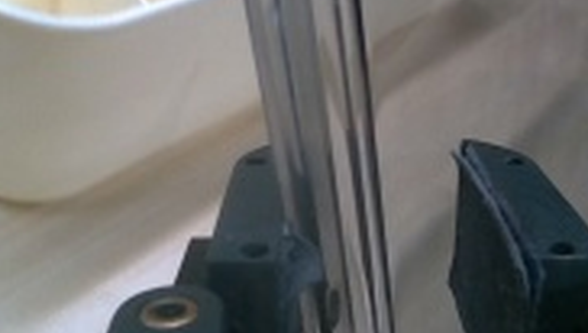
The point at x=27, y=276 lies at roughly 0.192 m from the camera.
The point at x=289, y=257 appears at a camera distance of 0.082 m.
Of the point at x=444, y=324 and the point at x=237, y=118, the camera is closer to the point at x=444, y=324.
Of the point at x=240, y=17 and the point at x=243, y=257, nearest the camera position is the point at x=243, y=257.
